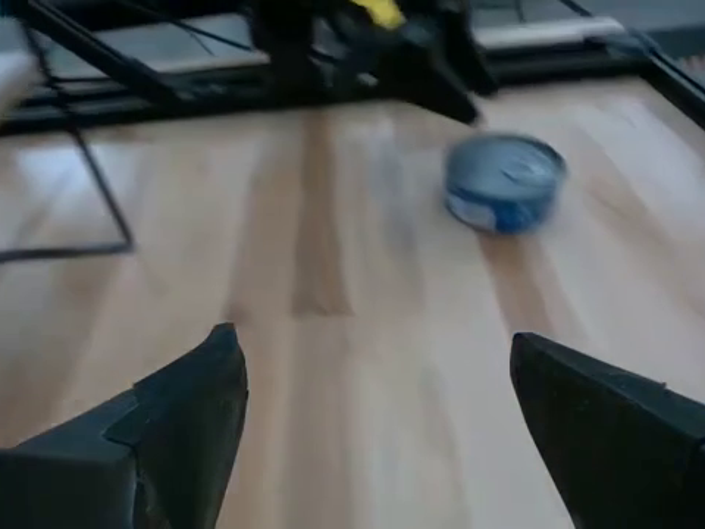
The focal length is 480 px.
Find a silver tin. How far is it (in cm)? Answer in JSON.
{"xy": [504, 182], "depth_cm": 33.7}
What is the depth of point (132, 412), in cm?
6.6
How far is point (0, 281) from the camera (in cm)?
35.4
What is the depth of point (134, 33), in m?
0.702
